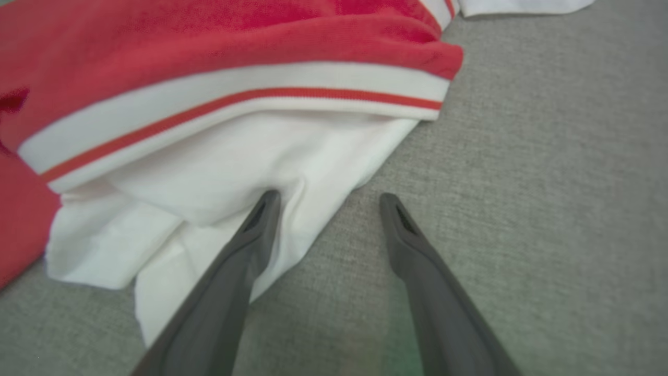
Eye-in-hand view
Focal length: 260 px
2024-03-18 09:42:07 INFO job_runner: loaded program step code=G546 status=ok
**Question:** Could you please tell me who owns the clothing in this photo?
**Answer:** Can't tell from the photo.

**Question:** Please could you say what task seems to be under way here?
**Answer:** Possibly handling or folding clothing

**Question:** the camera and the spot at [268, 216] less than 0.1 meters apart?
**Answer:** Yes

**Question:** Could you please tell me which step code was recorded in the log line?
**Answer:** The recorded step code is G546.

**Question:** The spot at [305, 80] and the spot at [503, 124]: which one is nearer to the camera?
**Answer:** spot at [305, 80]

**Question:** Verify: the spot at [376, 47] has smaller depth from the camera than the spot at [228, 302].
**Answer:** No

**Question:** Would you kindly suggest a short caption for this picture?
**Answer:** Gripper above red and white fabric

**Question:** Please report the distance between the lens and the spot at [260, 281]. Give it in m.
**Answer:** 0.088

